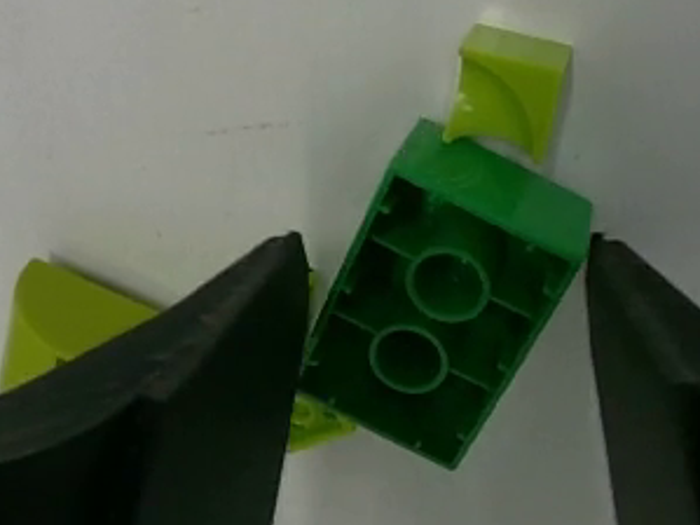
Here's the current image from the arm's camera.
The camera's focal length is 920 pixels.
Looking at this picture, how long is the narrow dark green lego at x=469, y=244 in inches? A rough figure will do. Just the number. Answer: 2
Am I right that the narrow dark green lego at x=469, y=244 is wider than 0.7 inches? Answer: yep
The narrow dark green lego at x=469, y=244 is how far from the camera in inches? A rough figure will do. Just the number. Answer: 5
